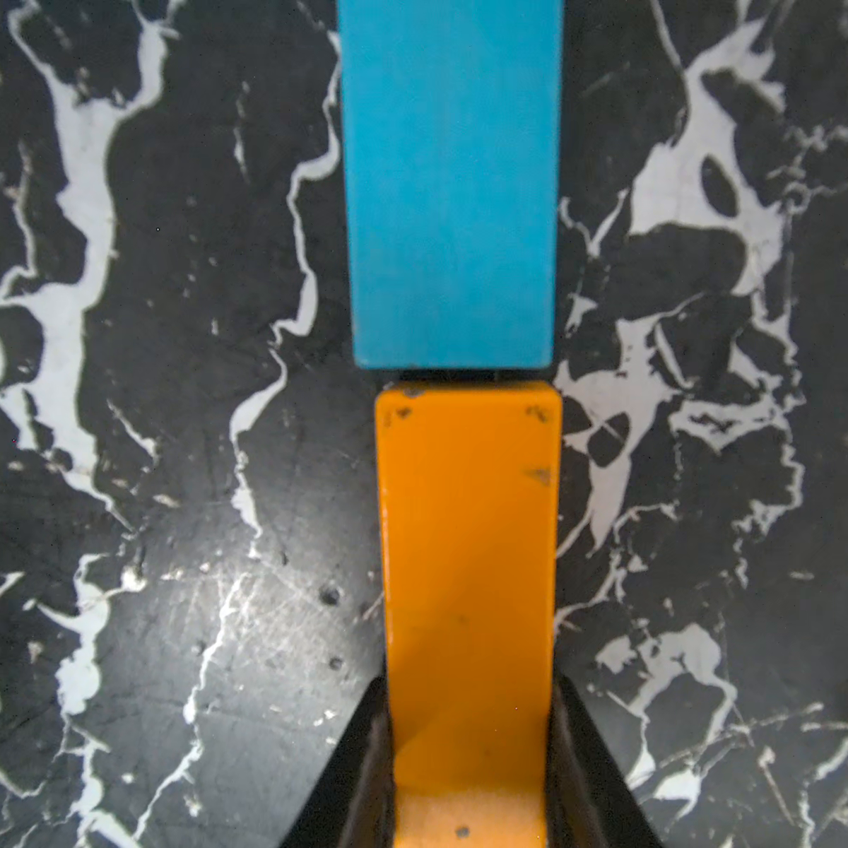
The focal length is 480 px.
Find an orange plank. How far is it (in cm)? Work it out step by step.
Location: (468, 443)
Edge pixels: (386, 615), (552, 615)
Size in the image = 552 − 386 = 166 px
Physical size ≈ 2.5 cm
Depth = focal length × physical size ÷ size in the image = 480 × 2.5 ÷ 166 = 7.2 cm
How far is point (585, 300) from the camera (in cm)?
8.2
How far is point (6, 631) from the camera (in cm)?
9.4
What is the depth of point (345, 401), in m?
0.09
